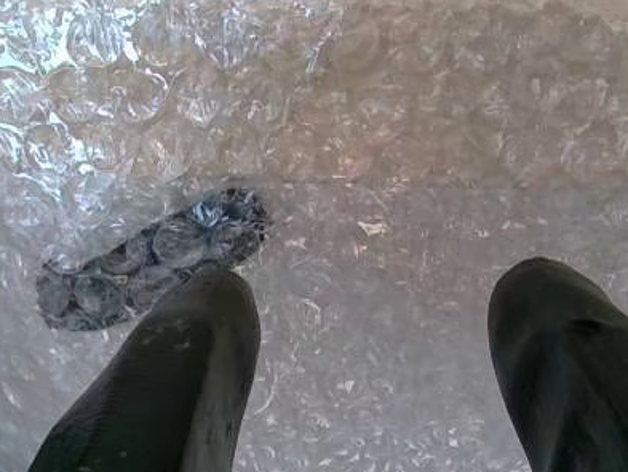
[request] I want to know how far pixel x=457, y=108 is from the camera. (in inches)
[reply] 5.0 inches
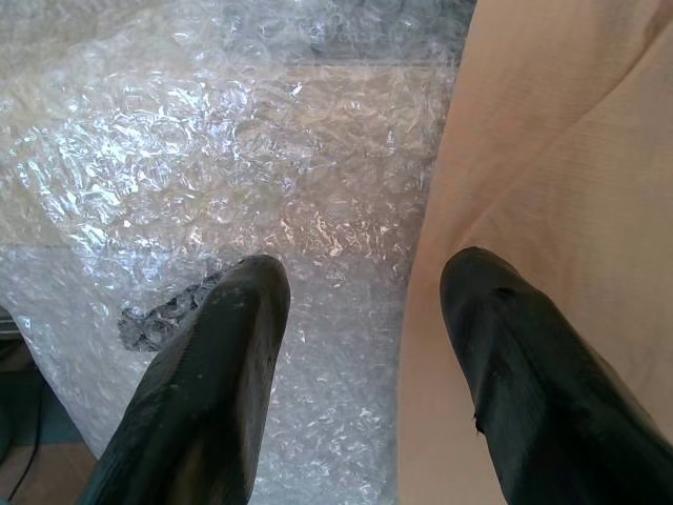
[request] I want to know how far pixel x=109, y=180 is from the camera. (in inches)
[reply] 5.0 inches
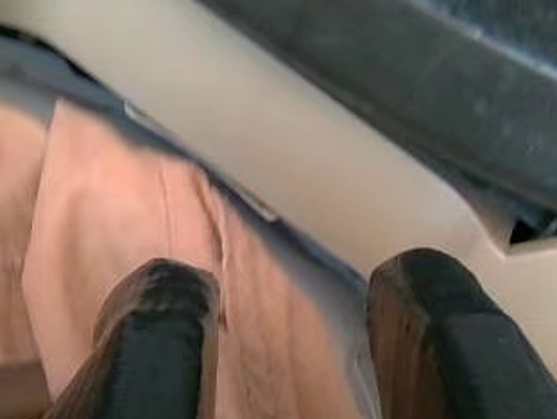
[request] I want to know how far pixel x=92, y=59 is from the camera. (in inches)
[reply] 14.4 inches
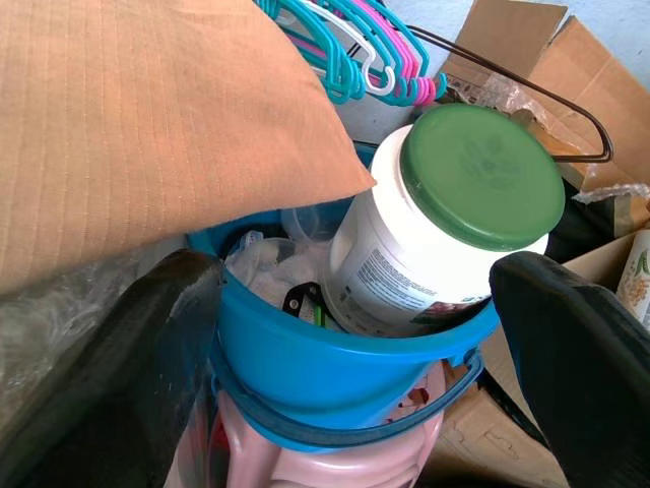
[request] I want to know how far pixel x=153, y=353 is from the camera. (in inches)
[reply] 2.5 inches
